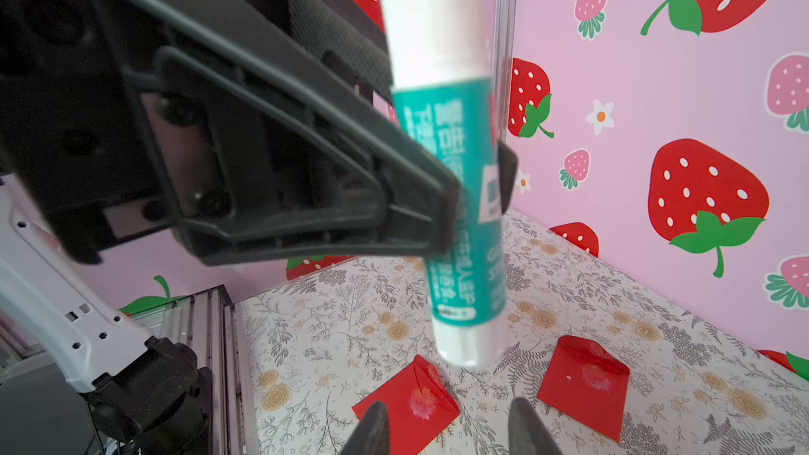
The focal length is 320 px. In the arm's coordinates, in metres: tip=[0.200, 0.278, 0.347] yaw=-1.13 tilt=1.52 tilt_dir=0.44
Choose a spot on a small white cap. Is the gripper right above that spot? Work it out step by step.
Small white cap: at (428, 0)
Going straight down, the gripper lands at: (448, 421)
Offset right in the picture: about 0.000 m
Offset up in the picture: about 0.018 m
Picture right, in the arm's axes = (cos(yaw), sin(yaw)) = (cos(-1.13), sin(-1.13)) = (0.427, -0.904)
Picture up, in the arm's axes = (-sin(yaw), cos(yaw)) = (0.904, 0.427)
Move = offset right * picture right + offset up * picture up = 0.000 * (0.427, -0.904) + 0.018 * (0.904, 0.427) = (0.016, 0.008) m
Target = tip + move = (0.200, 0.278) + (0.016, 0.008) = (0.216, 0.286) m
Distance to move = sqrt(0.016^2 + 0.008^2) = 0.018 m
Lined up (within 0.02 m)? 0.018 < 0.02, so yes
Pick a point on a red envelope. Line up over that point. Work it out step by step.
Red envelope: at (585, 381)
Going straight down, the gripper lands at: (448, 421)
Offset right in the picture: about 0.190 m
Offset up in the picture: about 0.249 m
Picture right, in the arm's axes = (cos(yaw), sin(yaw)) = (cos(-1.13), sin(-1.13)) = (0.427, -0.904)
Picture up, in the arm's axes = (-sin(yaw), cos(yaw)) = (0.904, 0.427)
Move = offset right * picture right + offset up * picture up = 0.190 * (0.427, -0.904) + 0.249 * (0.904, 0.427) = (0.306, -0.065) m
Target = tip + move = (0.200, 0.278) + (0.306, -0.065) = (0.506, 0.213) m
Distance to move = sqrt(0.306^2 + (-0.065)^2) = 0.313 m
Lined up already (within 0.02 m)? 0.313 >= 0.02, so no
